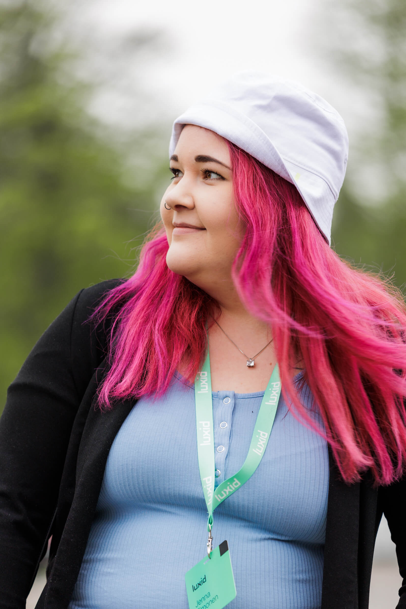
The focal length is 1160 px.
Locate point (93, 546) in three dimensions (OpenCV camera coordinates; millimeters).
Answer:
(-322, 710, 3418)

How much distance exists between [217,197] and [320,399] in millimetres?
695

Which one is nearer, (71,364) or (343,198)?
(71,364)

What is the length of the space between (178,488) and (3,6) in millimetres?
9651

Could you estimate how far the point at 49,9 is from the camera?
12117 millimetres

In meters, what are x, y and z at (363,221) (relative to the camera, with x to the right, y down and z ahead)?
(1.75, -0.91, 12.67)

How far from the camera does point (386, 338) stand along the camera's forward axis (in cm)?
379

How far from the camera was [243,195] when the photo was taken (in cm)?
355

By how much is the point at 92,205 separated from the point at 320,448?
8511 millimetres

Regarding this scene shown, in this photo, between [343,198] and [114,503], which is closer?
[114,503]

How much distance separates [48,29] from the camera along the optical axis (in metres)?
12.1

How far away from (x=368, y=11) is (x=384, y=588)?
692cm

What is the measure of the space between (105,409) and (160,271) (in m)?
0.80

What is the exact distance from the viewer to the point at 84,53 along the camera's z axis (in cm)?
1202

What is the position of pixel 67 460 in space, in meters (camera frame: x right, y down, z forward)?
(-0.41, 0.48, 3.55)

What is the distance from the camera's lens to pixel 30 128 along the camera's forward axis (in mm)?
11852

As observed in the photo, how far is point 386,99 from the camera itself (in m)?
13.1

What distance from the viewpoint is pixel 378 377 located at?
3590 millimetres

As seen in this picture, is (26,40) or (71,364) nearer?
(71,364)

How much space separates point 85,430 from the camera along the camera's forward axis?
3.53 metres

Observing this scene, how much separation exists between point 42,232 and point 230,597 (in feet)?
29.0
